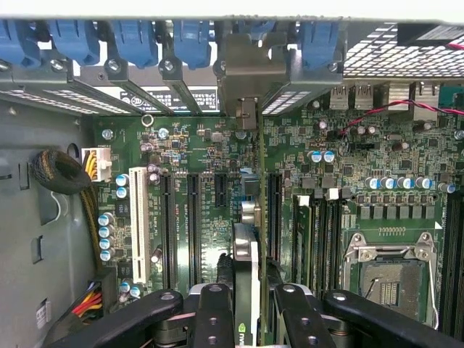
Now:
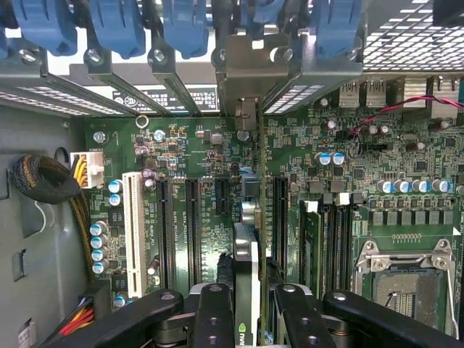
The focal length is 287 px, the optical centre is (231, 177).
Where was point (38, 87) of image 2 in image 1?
[62, 90]
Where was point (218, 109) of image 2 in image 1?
[218, 110]
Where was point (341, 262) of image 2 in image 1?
[331, 253]
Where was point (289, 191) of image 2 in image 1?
[283, 186]
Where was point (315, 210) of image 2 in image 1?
[306, 204]
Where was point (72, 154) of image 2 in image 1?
[83, 149]
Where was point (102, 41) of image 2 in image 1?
[122, 54]
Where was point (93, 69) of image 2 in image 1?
[112, 76]
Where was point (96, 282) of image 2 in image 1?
[103, 269]
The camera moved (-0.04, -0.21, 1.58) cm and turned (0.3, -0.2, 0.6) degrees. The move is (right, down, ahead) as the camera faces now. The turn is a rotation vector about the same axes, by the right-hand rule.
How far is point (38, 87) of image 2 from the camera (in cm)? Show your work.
Match in image 1: (62, 90)
Lens distortion: small
Without the rotation = (62, 90) rotated by (-0.3, 0.2, -0.6) degrees = (63, 94)
Shift in x = 63 - 38 = 25 px
Pixels from centre = 63 - 231 = -168 px
Depth = (focal length * move right - pixels from centre * move ahead) / shift = (287 * (-0.04) - (-168) * 1.58) / 25 = (-11.48 - (-265.44)) / 25 = 253.96 / 25 = 10.2 cm
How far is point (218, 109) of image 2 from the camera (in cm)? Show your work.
Match in image 1: (218, 110)
Lens distortion: small
Without the rotation = (218, 110) rotated by (-0.3, 0.2, -0.6) degrees = (218, 112)
Shift in y = 112 - 109 = 3 px, too small to triangulate
Estimated depth ~ 19.1 cm
